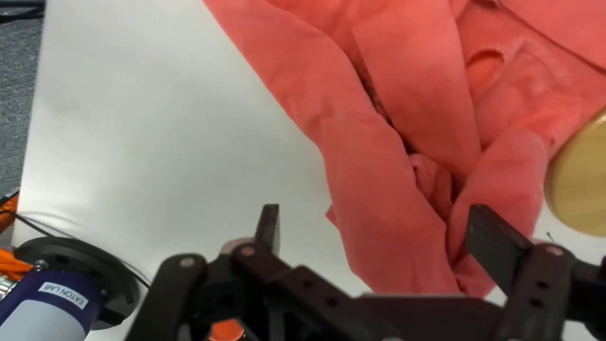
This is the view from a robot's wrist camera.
Depth reading at the point at 389,297 in centimetres? Round it. Answer in JSON. Answer: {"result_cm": 10}
How far is the point at 373,77 away from the point at 500,59 in centimetres? Round it. Answer in JSON. Answer: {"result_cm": 10}
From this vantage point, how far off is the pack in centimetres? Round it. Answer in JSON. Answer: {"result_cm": null}
Which of the point at 257,51 or the dark blue cylinder is the shorter distance from the camera? Answer in JSON. Answer: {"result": "point at 257,51"}
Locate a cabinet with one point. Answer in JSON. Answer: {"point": null}
